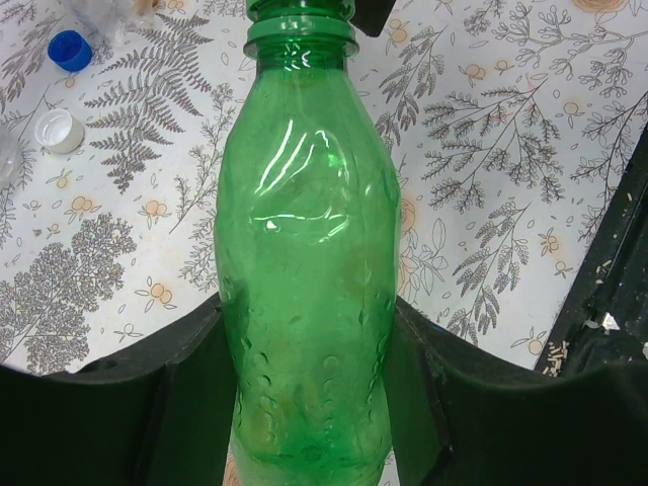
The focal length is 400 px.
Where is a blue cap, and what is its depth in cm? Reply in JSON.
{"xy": [68, 50], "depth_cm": 32.0}
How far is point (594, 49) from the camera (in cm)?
27.0
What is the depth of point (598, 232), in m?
0.244
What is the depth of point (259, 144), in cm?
9.8
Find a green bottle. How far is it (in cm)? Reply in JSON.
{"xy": [307, 233], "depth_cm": 9.6}
